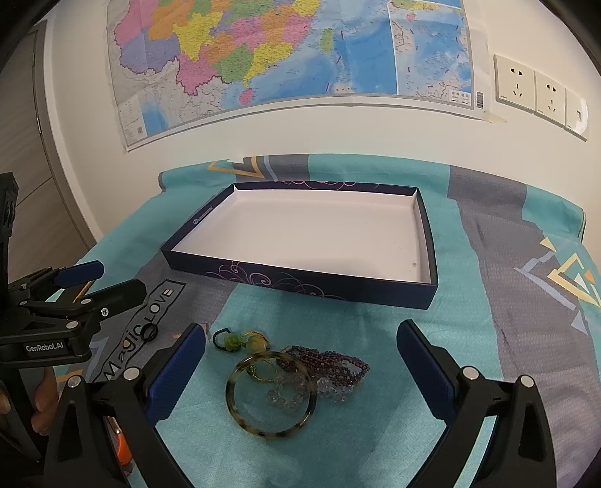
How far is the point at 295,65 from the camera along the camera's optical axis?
1.067 feet

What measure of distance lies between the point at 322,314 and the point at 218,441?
13.4cm

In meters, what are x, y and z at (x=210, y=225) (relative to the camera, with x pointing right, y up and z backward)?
(-0.132, 0.028, -0.326)

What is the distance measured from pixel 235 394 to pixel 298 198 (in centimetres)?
28.4

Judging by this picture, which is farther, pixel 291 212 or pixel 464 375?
pixel 291 212

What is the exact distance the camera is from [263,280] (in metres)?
0.218

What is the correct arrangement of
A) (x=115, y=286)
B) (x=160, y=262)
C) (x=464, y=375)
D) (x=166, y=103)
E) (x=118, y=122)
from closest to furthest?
(x=464, y=375) < (x=115, y=286) < (x=160, y=262) < (x=166, y=103) < (x=118, y=122)

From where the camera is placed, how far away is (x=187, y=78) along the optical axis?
1.274 ft

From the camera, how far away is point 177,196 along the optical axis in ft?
1.613

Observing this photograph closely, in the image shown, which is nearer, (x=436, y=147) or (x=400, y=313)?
(x=400, y=313)

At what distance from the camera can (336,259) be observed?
0.244 meters

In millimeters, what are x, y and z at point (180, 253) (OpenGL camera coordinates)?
(-135, -9, -240)

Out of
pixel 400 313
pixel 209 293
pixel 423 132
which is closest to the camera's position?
pixel 400 313

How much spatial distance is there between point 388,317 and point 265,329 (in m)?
0.104

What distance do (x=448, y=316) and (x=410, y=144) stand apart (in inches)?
11.79

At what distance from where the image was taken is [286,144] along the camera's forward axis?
0.427 meters

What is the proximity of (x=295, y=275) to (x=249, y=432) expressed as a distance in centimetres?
13.0

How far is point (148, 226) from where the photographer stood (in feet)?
1.265

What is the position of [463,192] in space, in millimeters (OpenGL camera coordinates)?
(280, 94, -330)

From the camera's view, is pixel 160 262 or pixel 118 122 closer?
pixel 160 262

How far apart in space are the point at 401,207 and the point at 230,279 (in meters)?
0.246

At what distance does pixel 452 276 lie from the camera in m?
0.200

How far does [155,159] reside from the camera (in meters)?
0.562
